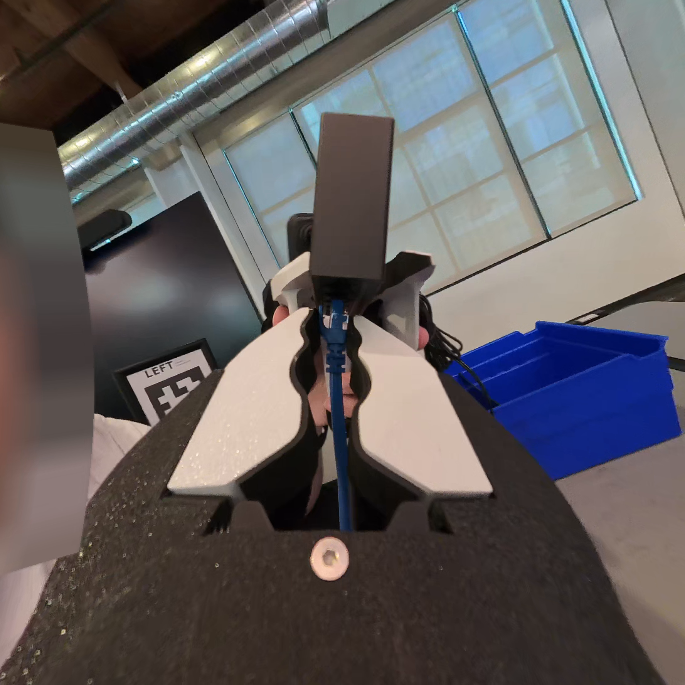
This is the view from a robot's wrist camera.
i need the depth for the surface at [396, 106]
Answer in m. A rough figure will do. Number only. 2.7
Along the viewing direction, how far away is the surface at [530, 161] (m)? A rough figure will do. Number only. 2.7
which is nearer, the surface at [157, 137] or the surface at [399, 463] surface at [399, 463]
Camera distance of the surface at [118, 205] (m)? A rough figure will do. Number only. 2.9
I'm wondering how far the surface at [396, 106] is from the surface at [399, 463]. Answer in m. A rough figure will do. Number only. 3.4
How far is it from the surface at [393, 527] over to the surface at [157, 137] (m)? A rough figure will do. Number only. 3.0
